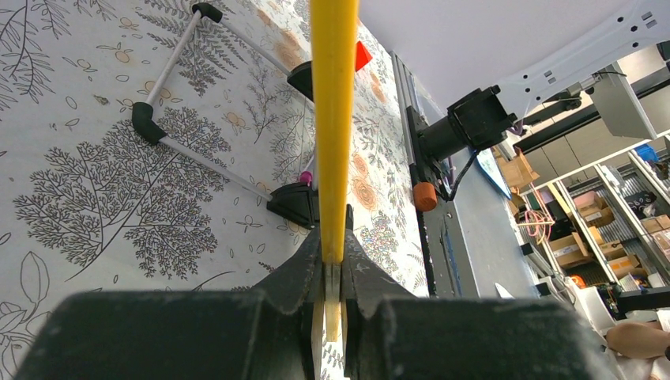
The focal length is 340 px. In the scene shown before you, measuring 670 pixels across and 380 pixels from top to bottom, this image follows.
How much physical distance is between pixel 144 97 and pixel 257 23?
200 millimetres

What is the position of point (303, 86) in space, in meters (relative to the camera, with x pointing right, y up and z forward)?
(-0.034, 0.109, 0.346)

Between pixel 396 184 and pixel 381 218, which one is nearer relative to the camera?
pixel 381 218

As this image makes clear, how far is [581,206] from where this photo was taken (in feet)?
12.85

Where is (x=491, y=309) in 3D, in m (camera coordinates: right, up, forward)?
(0.015, -0.011, 0.033)

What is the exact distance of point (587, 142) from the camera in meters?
3.70

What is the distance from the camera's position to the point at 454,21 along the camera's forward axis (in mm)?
745

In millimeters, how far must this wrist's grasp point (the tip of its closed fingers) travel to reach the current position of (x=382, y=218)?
231

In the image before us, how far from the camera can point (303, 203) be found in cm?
25.7

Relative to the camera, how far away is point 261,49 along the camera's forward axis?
339 millimetres

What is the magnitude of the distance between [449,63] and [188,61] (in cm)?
71.5

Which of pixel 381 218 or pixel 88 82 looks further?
pixel 381 218

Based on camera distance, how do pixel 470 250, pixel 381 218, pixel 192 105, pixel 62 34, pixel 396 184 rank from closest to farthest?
1. pixel 62 34
2. pixel 192 105
3. pixel 381 218
4. pixel 396 184
5. pixel 470 250

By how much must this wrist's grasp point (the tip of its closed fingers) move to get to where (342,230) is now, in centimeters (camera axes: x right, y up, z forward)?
(0.4, 0.8, -5.5)

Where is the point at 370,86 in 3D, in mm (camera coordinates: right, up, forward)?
(56, 176, 559)

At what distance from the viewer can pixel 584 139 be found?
12.186ft

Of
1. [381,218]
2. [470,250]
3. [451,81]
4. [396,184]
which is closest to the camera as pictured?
[381,218]

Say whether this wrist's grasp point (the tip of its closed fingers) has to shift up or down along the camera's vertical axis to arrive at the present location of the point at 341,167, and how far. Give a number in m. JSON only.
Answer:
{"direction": "up", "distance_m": 0.024}

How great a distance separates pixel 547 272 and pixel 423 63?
2.128 feet

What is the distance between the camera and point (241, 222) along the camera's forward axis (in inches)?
8.76

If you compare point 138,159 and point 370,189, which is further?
point 370,189

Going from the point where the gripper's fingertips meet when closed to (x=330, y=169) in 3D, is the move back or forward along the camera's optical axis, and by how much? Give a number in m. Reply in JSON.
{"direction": "back", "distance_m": 0.075}

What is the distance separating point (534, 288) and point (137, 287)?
0.84 m

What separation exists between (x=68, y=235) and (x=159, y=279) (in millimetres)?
43

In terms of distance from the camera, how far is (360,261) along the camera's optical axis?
0.10 m

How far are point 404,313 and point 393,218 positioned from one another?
370mm

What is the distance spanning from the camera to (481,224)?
0.67m
